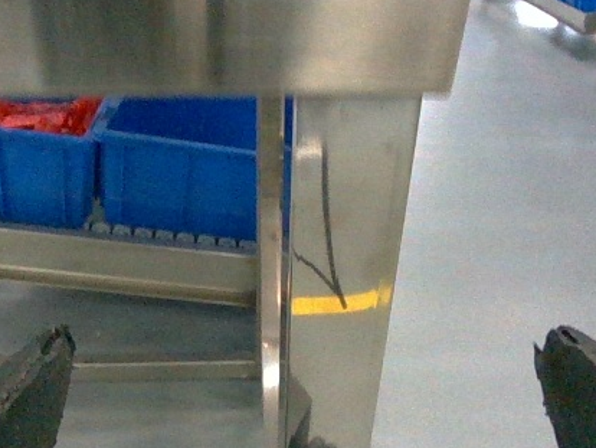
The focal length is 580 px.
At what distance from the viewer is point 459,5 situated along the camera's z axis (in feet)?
0.558

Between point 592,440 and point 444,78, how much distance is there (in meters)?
0.119

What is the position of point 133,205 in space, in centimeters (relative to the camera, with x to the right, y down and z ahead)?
(-27.0, -3.0, 92.2)

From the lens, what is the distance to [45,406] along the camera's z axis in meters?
0.089

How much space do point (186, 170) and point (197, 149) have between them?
0.050 m

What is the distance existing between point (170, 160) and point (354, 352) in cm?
69.8

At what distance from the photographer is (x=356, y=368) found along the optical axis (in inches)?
9.46

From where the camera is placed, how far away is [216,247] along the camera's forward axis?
0.929 m

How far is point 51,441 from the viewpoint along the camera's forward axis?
9.1 cm

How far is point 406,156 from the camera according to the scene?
19.7 cm

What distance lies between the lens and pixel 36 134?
0.814 metres

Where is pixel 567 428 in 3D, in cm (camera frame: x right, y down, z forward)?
(4.3, 3.3, 9.6)

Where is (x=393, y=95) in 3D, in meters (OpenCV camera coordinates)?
(0.029, -0.040, 0.182)

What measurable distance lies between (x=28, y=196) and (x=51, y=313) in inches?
14.49

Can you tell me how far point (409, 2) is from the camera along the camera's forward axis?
173 millimetres

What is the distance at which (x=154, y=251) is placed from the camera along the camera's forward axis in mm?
900
